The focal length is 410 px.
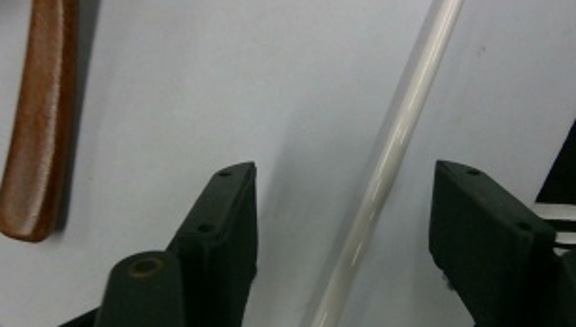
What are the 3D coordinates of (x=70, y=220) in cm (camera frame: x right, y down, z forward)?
(-6.7, 1.7, 12.9)

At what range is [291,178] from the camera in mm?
124

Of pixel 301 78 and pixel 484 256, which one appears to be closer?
pixel 484 256

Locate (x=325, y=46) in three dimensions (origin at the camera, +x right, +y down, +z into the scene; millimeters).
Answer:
(11, -34, 119)

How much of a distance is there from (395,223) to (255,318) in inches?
2.11

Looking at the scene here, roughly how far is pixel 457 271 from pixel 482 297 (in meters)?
0.010

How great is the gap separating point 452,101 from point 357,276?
2.40 inches

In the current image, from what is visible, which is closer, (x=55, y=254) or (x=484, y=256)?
(x=484, y=256)

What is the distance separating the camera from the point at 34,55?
117mm

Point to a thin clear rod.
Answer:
(393, 146)

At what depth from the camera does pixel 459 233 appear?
3.32 inches

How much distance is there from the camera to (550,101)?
11.8cm

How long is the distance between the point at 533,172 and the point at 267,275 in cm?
8.8

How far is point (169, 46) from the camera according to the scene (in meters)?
0.121

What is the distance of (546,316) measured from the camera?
0.214ft

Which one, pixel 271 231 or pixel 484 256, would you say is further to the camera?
pixel 271 231

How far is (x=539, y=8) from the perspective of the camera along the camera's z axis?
0.374ft

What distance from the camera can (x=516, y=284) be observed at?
67 millimetres
